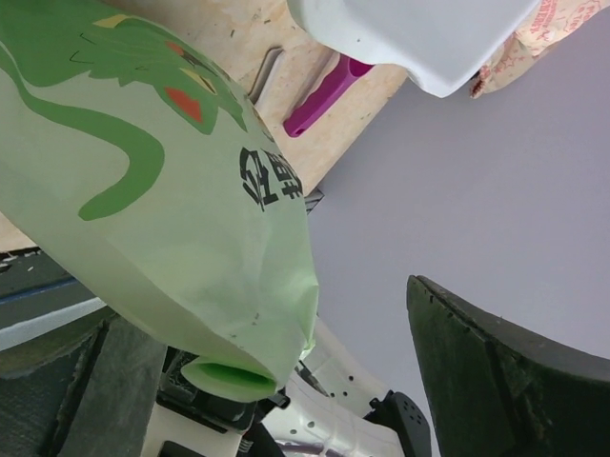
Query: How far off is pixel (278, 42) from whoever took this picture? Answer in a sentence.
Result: As far as I can tell, pixel (278, 42) is 0.392 meters from the camera.
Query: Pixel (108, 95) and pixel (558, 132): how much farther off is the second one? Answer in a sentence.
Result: Compared with pixel (108, 95), pixel (558, 132) is farther from the lens by 0.589 meters.
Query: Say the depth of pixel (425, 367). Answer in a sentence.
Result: In this image, the depth of pixel (425, 367) is roughly 0.124 meters.
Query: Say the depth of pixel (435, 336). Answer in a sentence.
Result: Pixel (435, 336) has a depth from the camera of 0.117 meters.
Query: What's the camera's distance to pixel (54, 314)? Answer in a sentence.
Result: From where the picture was taken, pixel (54, 314) is about 0.472 meters away.
